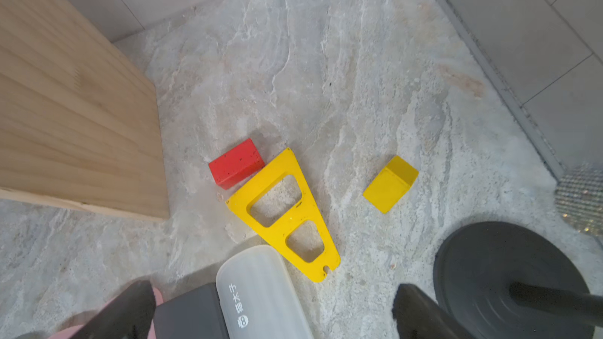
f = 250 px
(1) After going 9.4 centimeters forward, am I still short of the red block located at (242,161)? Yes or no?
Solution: yes
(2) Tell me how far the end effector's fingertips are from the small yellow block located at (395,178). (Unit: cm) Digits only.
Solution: 20.3
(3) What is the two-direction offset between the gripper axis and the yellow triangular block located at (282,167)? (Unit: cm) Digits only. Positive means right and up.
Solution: (0.9, -6.3)
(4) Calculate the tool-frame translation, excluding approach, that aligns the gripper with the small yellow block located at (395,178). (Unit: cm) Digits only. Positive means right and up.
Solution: (12.2, -5.1)
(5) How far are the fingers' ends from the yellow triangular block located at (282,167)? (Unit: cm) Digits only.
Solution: 20.5
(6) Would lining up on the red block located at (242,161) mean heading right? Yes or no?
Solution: no
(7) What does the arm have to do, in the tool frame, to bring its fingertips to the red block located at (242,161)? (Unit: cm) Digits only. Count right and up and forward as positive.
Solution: (-3.7, -5.5, 19.4)
